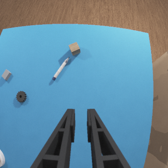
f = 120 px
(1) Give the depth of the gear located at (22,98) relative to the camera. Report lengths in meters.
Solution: approximately 0.373 meters
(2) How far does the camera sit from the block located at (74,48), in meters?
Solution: approximately 0.382 meters
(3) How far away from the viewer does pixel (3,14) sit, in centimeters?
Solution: approximately 155.7 centimeters
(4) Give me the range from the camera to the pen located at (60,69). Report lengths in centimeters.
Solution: approximately 38.9 centimeters
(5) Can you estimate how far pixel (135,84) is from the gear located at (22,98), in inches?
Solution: approximately 15.2 inches
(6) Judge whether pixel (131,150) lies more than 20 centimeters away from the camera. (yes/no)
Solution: yes
